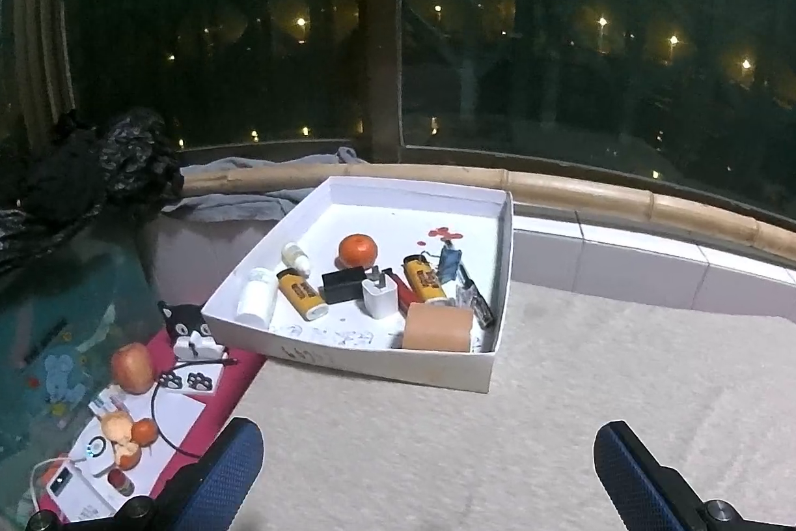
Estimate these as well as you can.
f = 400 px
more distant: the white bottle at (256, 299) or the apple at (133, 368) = the apple
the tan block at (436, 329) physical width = 4.5 centimeters
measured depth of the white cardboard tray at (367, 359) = 28.7 centimeters
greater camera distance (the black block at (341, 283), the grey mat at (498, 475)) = the black block
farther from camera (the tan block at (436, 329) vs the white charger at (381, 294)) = the white charger
